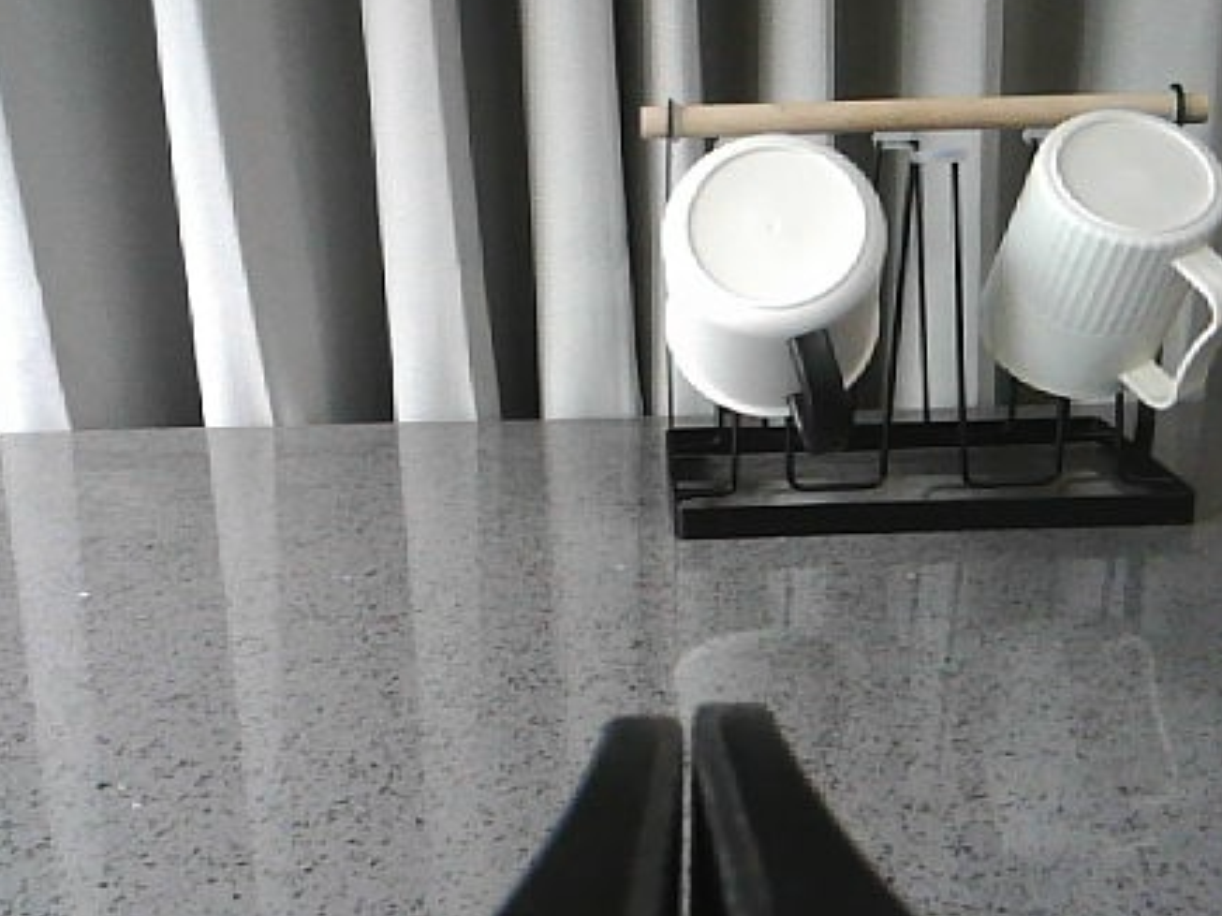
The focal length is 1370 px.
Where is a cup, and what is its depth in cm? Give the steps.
Position in the image: (1102, 257)
Edges: (1078, 397), (1180, 129)
Size in the image = √((1180 - 1078)² + (397 - 129)²) = 287 px
True size ≈ 11.7 cm
Distance = focal length × true size / size in the image = 1370 × 11.7 / 287 = 55.9 cm
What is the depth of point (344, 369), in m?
0.811
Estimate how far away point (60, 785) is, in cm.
40.3
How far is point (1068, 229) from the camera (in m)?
0.541
